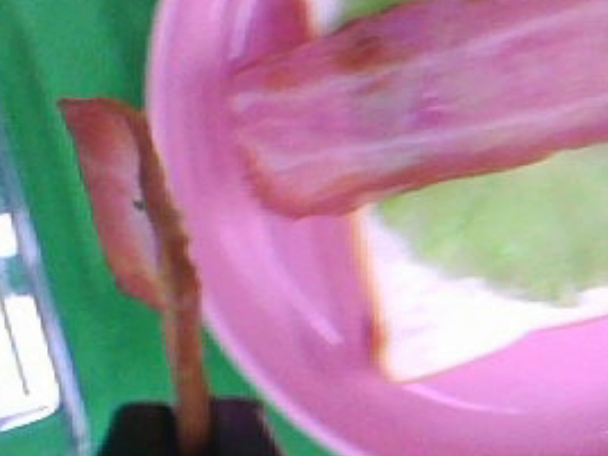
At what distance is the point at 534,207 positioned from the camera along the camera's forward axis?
0.937 feet

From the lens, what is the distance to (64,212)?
0.30m

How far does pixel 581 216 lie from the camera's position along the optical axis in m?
0.29

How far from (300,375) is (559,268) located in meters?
0.07

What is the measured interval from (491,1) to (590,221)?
2.37 inches

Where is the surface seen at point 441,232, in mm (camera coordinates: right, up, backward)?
(34, -1, -285)

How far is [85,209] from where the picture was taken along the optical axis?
0.979ft

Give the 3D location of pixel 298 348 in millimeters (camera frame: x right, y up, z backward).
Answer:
(-2, -32, -298)

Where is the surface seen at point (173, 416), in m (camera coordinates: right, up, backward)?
(-0.013, -0.019, -0.113)

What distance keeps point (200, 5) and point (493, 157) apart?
0.08 meters

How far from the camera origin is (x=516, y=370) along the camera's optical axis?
31.1cm

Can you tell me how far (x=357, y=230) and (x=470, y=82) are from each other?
0.05 m

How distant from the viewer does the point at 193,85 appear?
28.1 centimetres

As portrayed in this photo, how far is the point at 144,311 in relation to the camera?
0.30 meters

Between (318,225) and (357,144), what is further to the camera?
(318,225)

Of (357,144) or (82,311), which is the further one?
(82,311)

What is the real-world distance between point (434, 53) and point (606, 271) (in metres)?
0.07

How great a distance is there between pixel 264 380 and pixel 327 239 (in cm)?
4.5

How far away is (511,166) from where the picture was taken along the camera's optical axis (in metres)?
0.28

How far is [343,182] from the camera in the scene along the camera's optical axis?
0.28 meters
